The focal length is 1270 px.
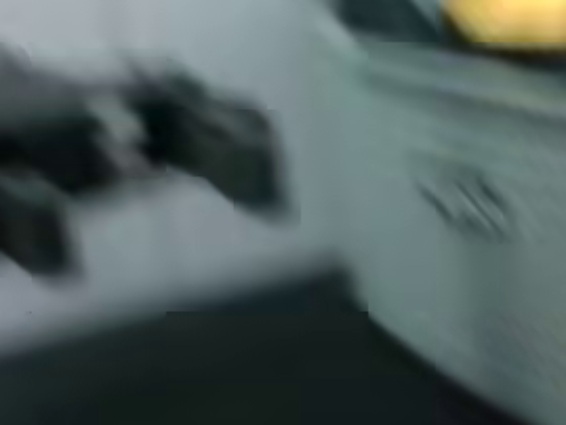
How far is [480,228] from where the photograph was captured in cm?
51.9

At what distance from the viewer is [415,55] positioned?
20.24 inches

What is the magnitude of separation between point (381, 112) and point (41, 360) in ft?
0.746

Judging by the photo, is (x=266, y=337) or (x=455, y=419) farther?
(x=266, y=337)

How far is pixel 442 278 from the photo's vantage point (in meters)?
0.559

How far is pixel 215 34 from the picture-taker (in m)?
0.770

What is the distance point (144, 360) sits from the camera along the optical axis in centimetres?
63.9

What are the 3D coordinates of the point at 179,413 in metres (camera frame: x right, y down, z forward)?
(-0.047, 0.091, 0.584)

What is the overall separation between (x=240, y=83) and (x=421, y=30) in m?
0.268

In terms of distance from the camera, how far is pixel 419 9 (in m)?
0.546

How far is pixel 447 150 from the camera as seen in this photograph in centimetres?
51.9

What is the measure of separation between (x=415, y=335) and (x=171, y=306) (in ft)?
0.513

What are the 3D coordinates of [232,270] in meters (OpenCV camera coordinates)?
(-0.029, 0.033, 0.739)

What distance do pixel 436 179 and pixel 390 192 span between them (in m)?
0.044

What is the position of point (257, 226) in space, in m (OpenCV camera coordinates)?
(-0.016, 0.009, 0.792)

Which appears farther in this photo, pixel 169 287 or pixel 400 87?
pixel 169 287

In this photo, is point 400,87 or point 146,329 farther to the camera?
point 146,329

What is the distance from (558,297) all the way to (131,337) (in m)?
0.253

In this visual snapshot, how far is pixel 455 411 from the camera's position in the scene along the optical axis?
554mm

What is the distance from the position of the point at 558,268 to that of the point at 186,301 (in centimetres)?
26.6

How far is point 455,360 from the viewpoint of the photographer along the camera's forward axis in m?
0.571
